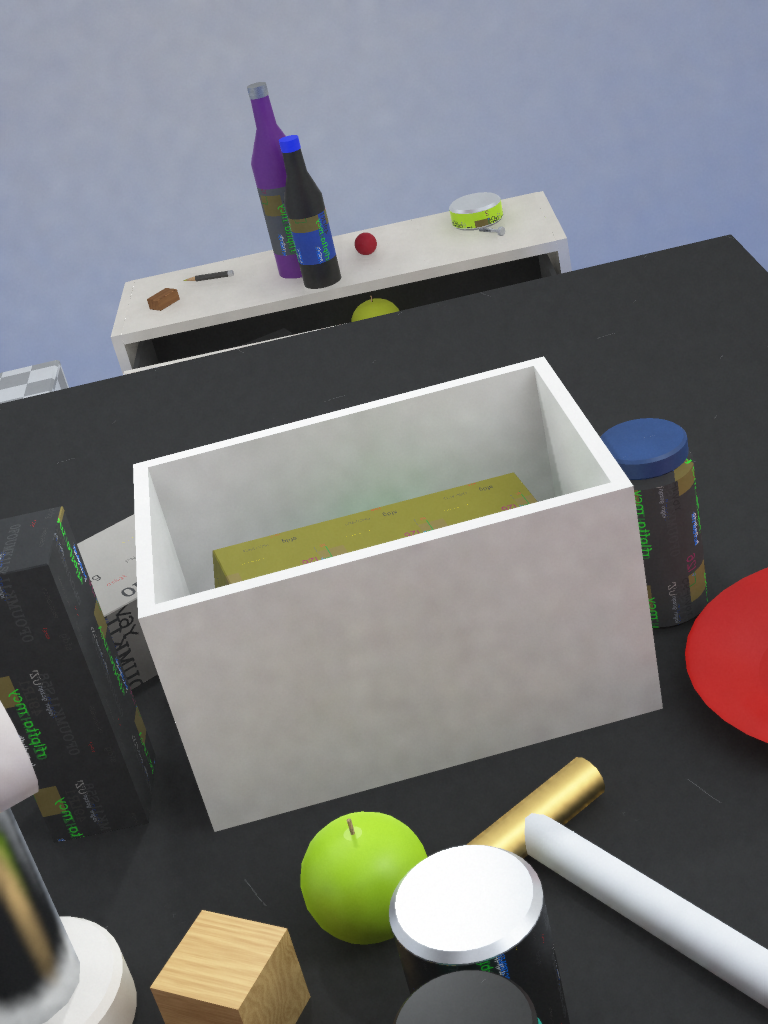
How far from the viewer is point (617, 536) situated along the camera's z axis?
0.854 metres

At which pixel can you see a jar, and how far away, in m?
(664, 515), 0.941 m

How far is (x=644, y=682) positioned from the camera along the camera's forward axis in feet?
2.989

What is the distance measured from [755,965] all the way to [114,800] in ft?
1.369

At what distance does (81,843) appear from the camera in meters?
0.927

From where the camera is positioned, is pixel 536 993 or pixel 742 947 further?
pixel 742 947

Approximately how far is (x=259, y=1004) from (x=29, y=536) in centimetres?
30.9

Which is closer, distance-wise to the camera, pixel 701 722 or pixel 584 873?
pixel 584 873

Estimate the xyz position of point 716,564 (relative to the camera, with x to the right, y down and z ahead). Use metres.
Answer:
(0.245, 0.039, 1.047)

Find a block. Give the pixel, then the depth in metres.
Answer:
(231, 975), 0.734 metres

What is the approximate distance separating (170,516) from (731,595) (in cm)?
39.5

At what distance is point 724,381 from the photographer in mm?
1284

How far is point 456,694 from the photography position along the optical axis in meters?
0.890

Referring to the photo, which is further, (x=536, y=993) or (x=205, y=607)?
(x=205, y=607)

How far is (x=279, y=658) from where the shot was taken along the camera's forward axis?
0.855 meters

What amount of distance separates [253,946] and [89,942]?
112 millimetres

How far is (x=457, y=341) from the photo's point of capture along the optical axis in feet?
4.842

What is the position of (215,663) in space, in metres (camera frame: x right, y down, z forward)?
(-0.101, 0.090, 0.849)

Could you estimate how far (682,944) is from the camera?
29.10 inches
